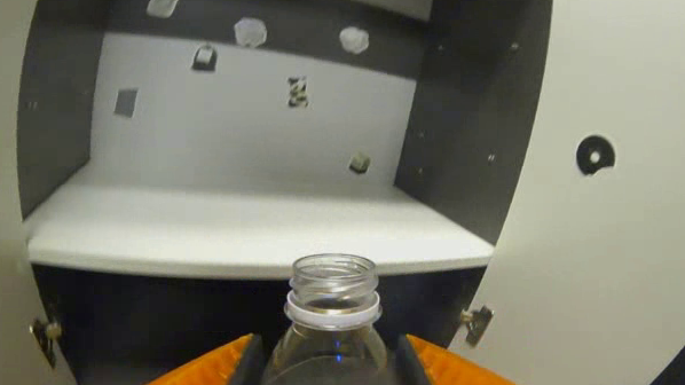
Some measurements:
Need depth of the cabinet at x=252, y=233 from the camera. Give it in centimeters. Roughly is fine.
32
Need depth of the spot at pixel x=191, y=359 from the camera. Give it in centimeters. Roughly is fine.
35
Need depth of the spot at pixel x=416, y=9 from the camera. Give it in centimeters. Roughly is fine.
51
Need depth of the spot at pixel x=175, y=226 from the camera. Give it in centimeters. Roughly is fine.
30
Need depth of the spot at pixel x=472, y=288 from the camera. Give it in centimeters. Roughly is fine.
38
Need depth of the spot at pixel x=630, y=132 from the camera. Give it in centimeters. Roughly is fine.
23
